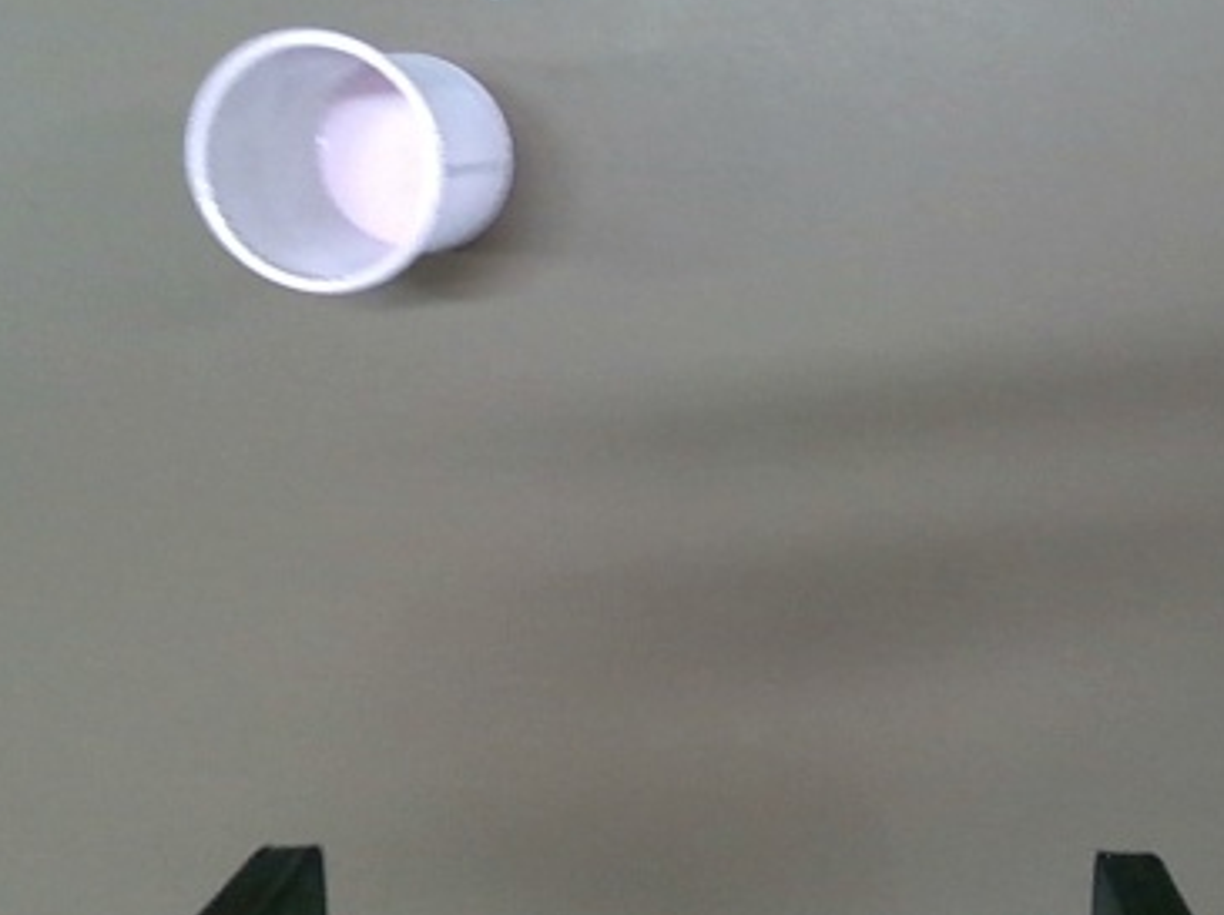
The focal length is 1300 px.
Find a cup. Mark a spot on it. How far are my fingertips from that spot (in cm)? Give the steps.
Where the fingertips would meet: at (713, 881), depth ≈ 16.4 cm
Cup: at (350, 159), depth ≈ 54.4 cm
Ahead = object depth - fingertip depth = 54.4 - 16.4 = 38.0 cm
Right of the fingertips ≈ -17.6 cm
Down from the fingertips ≈ -15.9 cm
Straight-line distance = √(ahead² + right² + down²) = √(38.0² + (-17.6)² + (-15.9)²) = 44.8 cm
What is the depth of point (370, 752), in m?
0.607
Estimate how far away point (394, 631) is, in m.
0.593
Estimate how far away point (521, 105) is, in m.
0.539
